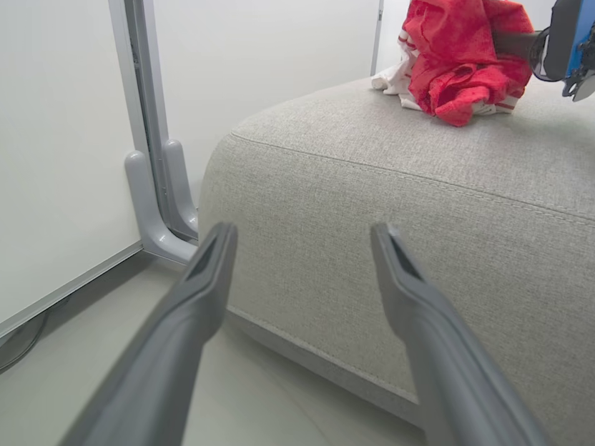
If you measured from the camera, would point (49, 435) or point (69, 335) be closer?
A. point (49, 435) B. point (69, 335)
A.
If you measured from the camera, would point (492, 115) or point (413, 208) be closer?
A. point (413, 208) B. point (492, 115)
A.
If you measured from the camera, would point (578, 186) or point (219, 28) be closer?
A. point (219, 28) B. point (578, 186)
B.
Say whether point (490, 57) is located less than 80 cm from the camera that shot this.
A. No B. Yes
B.
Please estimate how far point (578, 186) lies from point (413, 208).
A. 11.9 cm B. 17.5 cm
A.
